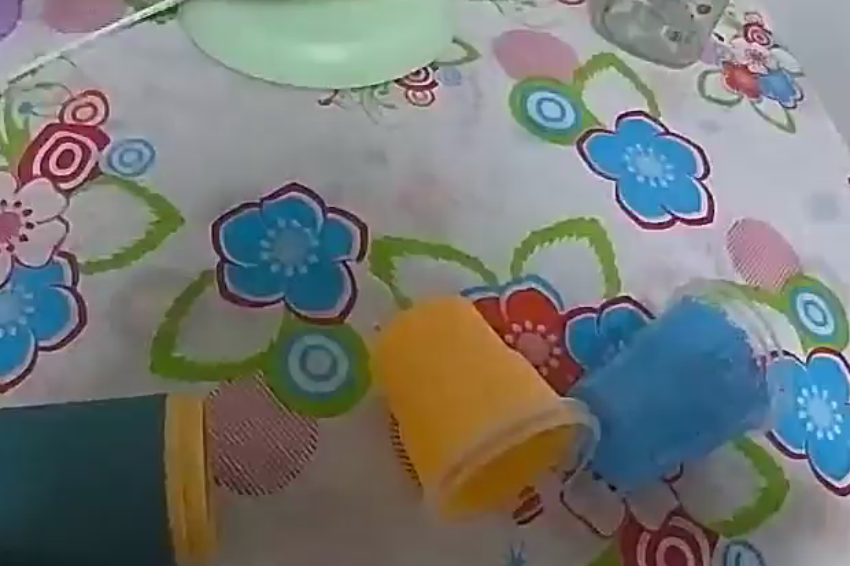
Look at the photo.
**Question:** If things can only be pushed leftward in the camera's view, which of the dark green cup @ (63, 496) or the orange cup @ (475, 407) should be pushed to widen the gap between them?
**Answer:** the dark green cup

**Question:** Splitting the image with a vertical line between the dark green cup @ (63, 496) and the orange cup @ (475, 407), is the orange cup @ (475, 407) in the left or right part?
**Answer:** right

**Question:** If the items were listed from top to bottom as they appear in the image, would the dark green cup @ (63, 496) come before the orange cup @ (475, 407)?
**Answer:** no

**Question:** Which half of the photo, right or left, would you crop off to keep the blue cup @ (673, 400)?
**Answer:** left

